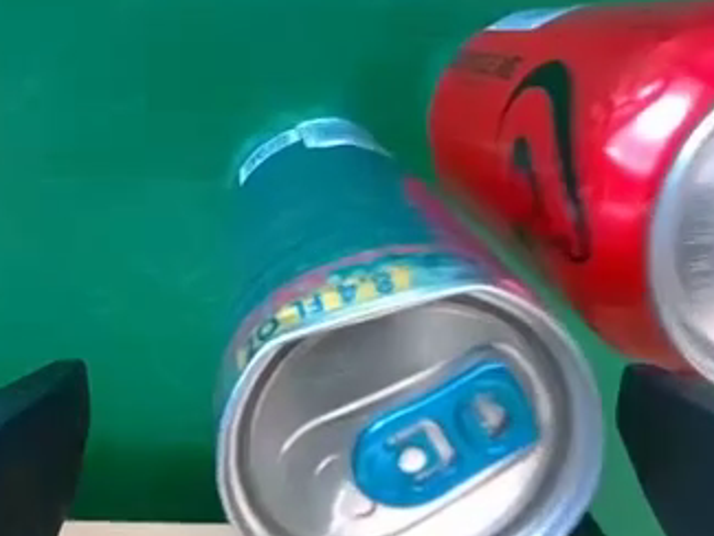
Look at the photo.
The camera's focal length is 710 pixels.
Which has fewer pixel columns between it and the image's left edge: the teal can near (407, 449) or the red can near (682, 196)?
the teal can

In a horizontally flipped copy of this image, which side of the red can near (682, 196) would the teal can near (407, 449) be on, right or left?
right

